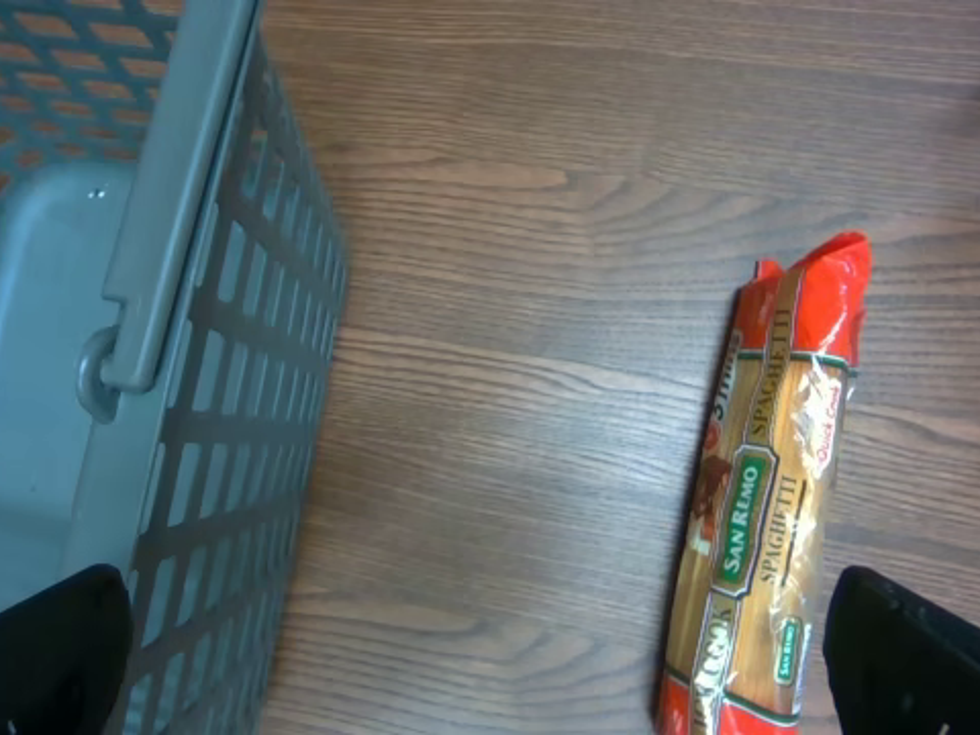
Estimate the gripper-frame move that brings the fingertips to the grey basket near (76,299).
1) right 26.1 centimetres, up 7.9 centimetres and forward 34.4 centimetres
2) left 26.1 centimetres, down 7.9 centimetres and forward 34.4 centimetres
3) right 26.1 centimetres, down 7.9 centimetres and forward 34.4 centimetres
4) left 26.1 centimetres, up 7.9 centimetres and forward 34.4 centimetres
2

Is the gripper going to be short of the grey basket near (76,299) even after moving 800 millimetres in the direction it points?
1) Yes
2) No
2

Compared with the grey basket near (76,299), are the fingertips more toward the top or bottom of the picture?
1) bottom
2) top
1

